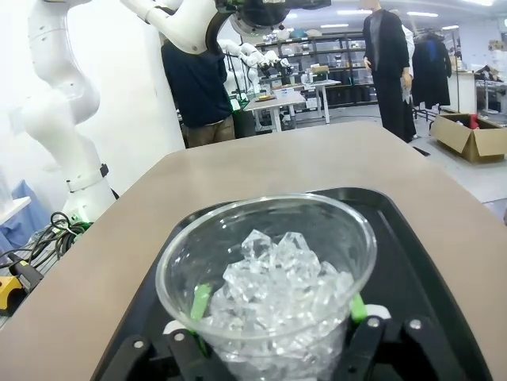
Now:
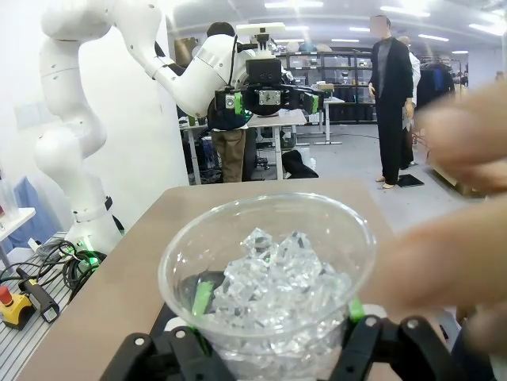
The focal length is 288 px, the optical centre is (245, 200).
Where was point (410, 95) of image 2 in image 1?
[407, 65]
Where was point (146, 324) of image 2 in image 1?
[144, 263]
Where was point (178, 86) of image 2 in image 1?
[172, 22]
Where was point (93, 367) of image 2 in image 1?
[72, 323]
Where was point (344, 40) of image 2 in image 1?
[333, 26]
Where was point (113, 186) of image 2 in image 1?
[113, 178]
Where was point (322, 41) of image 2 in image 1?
[311, 28]
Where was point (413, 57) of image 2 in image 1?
[406, 29]
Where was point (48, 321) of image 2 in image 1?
hidden
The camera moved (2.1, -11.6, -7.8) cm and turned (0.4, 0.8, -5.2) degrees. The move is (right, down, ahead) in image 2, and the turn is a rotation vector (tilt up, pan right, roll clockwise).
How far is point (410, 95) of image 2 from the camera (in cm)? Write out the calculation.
Match in image 1: (407, 65)
Lens distortion: too large to triangulate
Depth by eye ≈ 249.9 cm
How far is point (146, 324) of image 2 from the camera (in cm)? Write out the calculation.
Match in image 1: (144, 263)
Lens distortion: too large to triangulate
Depth by eye ≈ 37.1 cm
